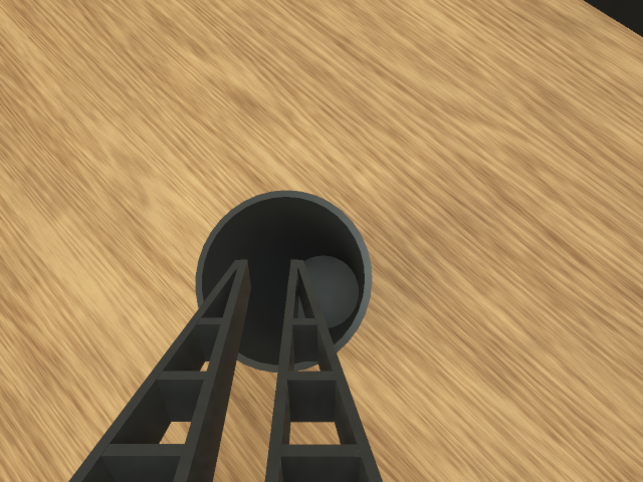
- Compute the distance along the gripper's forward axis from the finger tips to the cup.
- 80 mm
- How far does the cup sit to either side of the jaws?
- 12 mm to the left
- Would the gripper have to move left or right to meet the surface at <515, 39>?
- Right
